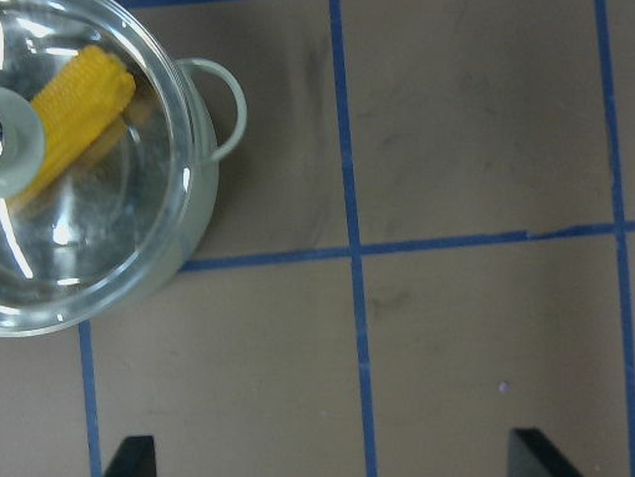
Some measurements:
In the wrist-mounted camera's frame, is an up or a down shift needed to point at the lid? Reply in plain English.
Move up in the image.
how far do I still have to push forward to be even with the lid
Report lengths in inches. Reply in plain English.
The lid: 7.5 in.
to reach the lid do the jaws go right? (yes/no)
No
